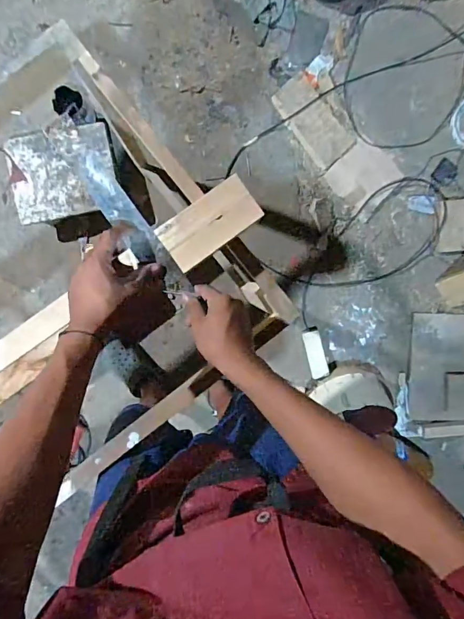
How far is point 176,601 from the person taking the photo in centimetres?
31.1

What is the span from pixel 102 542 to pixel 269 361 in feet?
3.471

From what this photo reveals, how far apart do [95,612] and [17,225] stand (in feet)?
4.276

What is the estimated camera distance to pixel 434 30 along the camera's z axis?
4.844 ft

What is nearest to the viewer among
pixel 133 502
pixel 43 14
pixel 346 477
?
pixel 346 477

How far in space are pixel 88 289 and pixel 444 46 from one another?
5.263 feet

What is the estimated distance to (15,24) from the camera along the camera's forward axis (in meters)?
1.346

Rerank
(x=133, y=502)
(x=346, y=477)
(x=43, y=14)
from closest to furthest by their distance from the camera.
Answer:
(x=346, y=477) → (x=133, y=502) → (x=43, y=14)

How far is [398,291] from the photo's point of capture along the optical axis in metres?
1.457

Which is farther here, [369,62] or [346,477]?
[369,62]

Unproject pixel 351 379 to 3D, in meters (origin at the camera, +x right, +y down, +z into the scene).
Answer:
(0.371, 0.218, 1.288)

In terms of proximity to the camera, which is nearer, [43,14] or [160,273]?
[160,273]

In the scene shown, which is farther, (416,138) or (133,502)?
(416,138)

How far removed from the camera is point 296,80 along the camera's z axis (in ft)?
4.569

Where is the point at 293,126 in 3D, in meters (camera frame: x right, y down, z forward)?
(0.208, -0.616, 1.395)

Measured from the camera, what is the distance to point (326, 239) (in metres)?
1.425

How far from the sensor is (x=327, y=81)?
140.3 cm

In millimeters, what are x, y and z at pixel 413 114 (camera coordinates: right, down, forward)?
(629, -676, 1436)

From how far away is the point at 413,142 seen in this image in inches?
56.71

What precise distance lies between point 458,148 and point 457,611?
1.542 metres

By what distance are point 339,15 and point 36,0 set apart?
101.2 centimetres

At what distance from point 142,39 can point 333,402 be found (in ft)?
4.354

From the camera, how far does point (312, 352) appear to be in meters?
1.397
